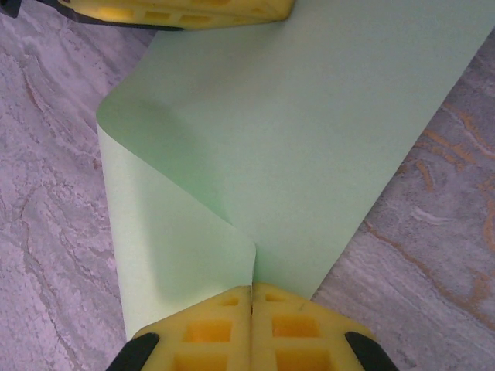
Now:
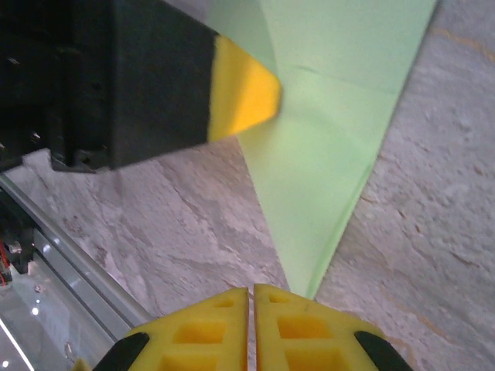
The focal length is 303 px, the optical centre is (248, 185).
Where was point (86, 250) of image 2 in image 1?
out of view
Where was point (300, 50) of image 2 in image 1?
[235, 205]
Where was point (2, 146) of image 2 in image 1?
moved
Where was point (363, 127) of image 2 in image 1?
hidden
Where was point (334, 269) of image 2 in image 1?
out of view
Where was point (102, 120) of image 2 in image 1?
out of view
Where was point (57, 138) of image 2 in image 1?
out of view
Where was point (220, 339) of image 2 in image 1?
on the gripper
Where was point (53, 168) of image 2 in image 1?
moved
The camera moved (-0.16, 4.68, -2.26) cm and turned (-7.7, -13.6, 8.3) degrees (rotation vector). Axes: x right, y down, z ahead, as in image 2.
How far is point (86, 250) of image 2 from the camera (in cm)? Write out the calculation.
Match in image 1: out of view, so can't triangulate
Estimated depth ≈ 25.2 cm
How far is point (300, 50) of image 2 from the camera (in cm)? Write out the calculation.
Match in image 1: (235, 205)
Lens distortion: small
Corrected for the turn = (235, 205) rotated by (7.7, 13.6, -8.3) degrees = (308, 161)
Disparity in y = 161 - 50 = 111 px
Pixels from centre = 161 - 185 = -24 px
Depth = (focal length × move down - pixels from centre × move ahead) / disparity = (303 × 4.68 - (-24) × (-2.26)) / 111 = (1418.04 - 54.24) / 111 = 1363.8 / 111 = 12.3 cm
